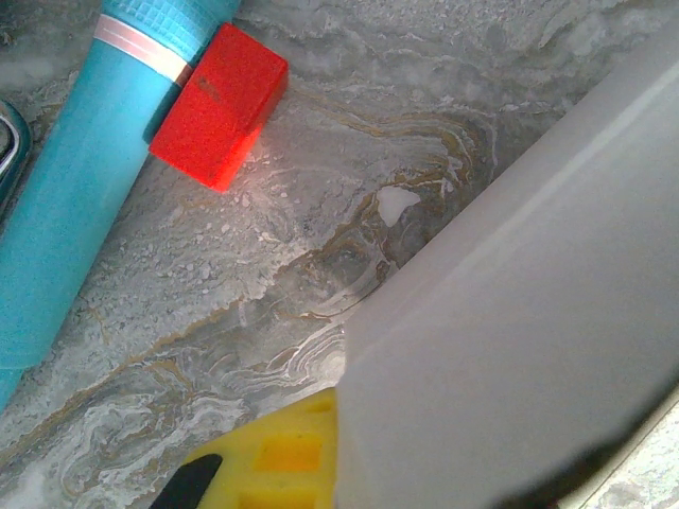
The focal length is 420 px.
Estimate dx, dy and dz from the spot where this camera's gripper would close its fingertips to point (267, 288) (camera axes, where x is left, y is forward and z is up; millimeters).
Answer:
(38, 108, 19)

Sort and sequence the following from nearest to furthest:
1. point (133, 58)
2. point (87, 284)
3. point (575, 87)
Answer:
point (133, 58), point (87, 284), point (575, 87)

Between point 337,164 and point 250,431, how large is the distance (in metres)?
0.15

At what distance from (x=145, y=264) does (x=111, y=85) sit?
0.08 meters

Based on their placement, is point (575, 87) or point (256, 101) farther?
point (575, 87)

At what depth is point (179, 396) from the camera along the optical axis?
0.655ft

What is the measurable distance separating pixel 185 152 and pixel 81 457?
15.4 cm

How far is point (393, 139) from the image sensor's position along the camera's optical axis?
0.20 meters

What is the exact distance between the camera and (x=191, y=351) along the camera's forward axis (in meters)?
0.20

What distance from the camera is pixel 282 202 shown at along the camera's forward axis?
0.20 meters

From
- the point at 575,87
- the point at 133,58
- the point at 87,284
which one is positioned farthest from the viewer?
the point at 575,87

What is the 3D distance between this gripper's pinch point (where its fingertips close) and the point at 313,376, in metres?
0.12

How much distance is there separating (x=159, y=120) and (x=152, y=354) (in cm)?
10.7

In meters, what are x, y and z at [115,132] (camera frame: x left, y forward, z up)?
(0.087, 0.157, 0.047)

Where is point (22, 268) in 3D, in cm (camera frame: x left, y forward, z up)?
(12.3, 15.7, -0.5)

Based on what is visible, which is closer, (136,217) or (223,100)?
(223,100)

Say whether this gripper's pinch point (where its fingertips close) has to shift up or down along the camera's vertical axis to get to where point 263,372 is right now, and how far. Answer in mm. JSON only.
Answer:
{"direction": "down", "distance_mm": 23}

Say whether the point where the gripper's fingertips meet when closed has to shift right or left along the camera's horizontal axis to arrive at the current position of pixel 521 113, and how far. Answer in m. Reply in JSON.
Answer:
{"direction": "right", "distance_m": 0.089}

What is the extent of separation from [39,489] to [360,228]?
0.20m

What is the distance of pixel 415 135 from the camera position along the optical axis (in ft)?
0.67

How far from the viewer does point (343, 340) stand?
0.682 feet

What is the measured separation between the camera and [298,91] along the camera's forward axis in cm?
19.6

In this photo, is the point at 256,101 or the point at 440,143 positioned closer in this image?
the point at 256,101

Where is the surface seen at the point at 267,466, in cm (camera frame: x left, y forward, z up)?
(1.3, 6.8, -3.4)

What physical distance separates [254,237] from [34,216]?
0.282 feet

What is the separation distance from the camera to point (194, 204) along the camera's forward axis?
0.19 metres

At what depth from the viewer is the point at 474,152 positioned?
210 mm
